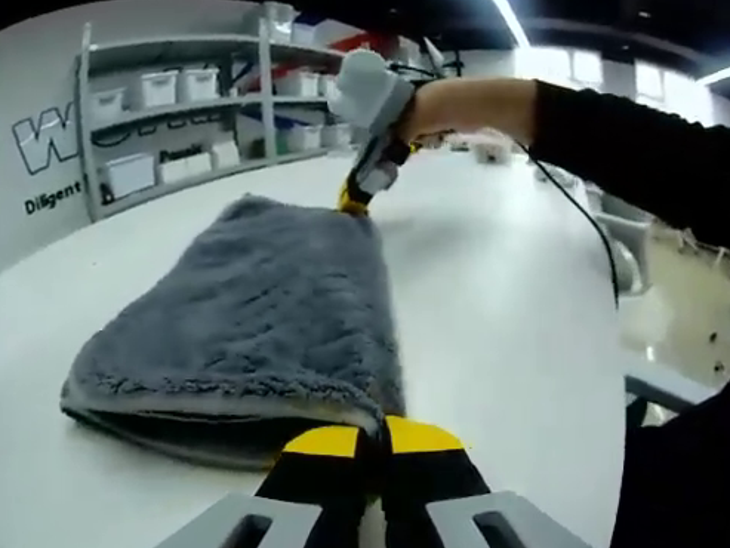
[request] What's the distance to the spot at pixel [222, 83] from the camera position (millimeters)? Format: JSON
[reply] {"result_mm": 2642}
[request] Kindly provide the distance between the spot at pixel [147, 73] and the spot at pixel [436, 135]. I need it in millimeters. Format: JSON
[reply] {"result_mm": 3080}
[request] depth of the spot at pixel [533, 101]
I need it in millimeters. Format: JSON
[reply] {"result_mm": 250}
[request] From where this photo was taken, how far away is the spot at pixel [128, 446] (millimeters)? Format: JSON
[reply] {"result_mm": 108}
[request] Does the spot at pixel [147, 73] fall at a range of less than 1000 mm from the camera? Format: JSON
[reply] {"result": false}
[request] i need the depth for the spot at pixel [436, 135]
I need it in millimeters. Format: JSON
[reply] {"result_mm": 314}
